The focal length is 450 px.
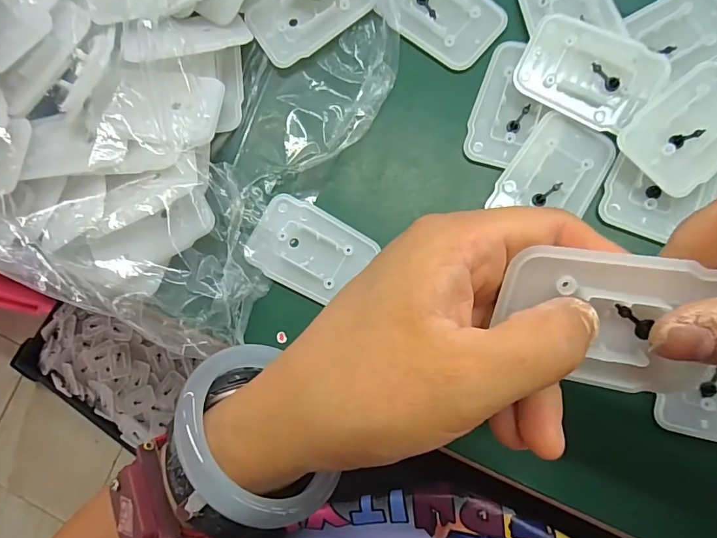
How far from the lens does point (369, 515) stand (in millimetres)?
262

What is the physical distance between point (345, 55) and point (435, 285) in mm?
191

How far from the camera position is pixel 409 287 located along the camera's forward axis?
4.87 inches

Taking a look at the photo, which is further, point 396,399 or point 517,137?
point 517,137

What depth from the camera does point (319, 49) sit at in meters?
0.265

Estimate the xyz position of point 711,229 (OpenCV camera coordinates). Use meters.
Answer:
(0.098, -0.011, 0.131)

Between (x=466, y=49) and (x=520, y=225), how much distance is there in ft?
0.534

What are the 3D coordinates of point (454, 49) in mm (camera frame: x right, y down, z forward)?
(52, -119, 258)

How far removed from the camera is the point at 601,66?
9.40 inches

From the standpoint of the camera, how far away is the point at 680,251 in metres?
0.136

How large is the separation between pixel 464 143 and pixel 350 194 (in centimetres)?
6.7

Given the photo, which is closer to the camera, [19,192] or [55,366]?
[19,192]

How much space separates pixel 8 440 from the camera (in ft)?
3.414

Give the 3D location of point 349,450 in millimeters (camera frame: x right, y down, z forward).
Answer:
(-2, 49, 119)

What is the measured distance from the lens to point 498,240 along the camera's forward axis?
13.2cm

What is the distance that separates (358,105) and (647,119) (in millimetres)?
144

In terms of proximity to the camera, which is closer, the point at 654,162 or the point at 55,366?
the point at 654,162

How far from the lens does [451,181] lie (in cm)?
24.8

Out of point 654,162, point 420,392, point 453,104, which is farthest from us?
point 453,104

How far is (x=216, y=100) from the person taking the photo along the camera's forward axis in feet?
0.801

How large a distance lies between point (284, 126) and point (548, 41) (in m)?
0.143

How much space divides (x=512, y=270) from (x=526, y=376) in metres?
0.036

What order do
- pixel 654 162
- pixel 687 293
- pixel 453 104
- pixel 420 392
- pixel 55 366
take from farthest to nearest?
1. pixel 55 366
2. pixel 453 104
3. pixel 654 162
4. pixel 687 293
5. pixel 420 392
